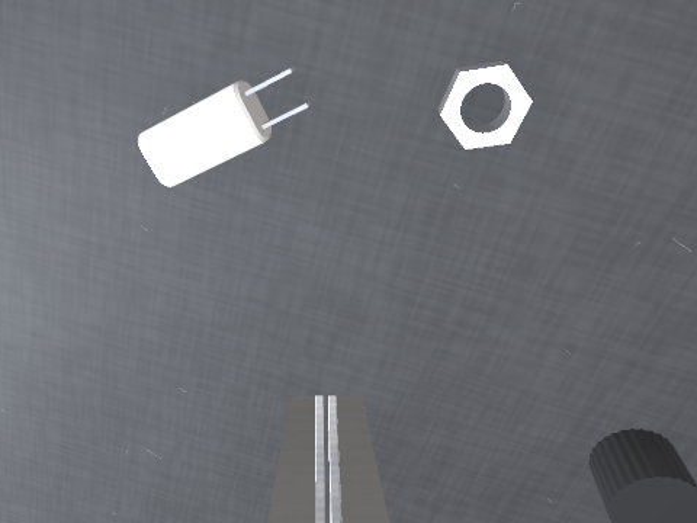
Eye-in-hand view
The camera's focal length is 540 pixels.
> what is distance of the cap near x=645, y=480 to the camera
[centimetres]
22.5
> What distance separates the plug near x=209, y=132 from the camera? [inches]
7.4
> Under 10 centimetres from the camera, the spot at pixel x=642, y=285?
no
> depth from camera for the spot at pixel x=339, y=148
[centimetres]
20.8
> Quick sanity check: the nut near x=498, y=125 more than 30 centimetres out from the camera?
no
